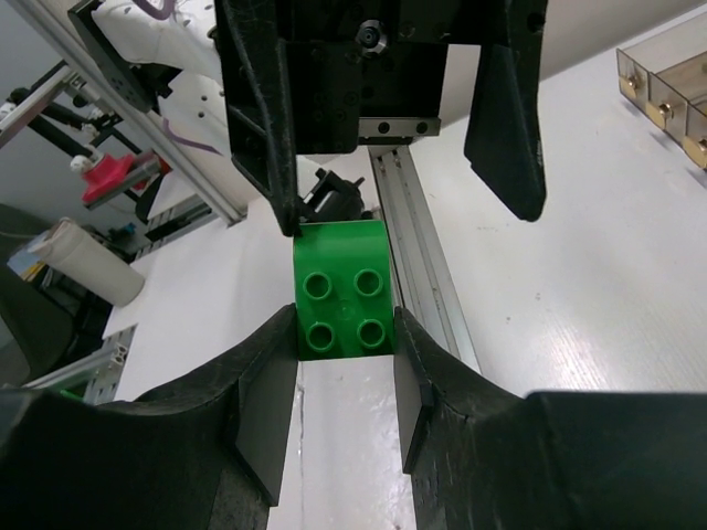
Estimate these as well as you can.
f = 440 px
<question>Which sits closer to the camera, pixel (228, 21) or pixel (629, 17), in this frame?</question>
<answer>pixel (228, 21)</answer>
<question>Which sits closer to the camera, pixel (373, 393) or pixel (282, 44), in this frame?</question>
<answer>pixel (282, 44)</answer>
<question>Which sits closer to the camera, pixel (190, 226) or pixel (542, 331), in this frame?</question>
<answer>pixel (542, 331)</answer>
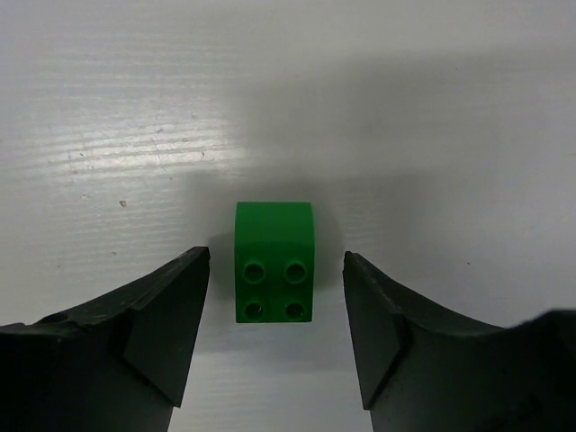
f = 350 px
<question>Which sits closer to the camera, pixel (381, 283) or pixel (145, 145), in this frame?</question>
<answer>pixel (381, 283)</answer>
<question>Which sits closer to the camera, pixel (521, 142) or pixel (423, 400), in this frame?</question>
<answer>pixel (423, 400)</answer>
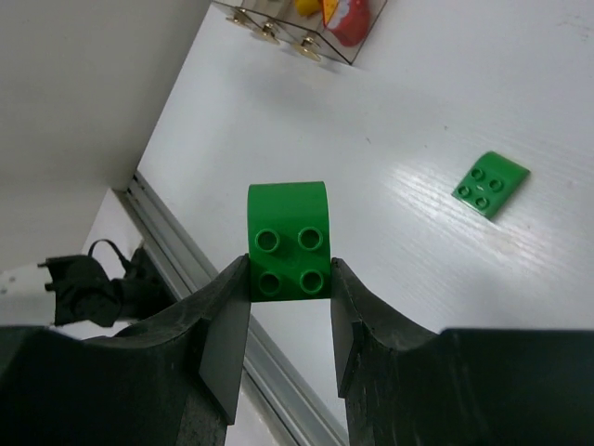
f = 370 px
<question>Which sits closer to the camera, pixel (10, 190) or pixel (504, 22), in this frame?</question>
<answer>pixel (504, 22)</answer>
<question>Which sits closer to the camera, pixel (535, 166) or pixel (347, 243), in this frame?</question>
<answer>pixel (535, 166)</answer>
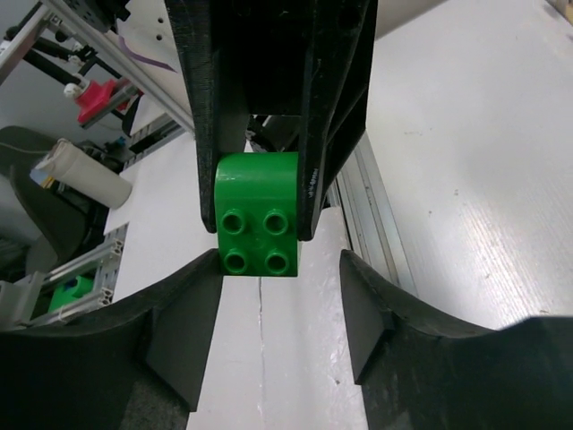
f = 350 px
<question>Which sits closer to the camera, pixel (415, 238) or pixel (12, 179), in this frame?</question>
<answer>pixel (415, 238)</answer>
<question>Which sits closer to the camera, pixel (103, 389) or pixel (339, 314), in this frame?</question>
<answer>pixel (103, 389)</answer>
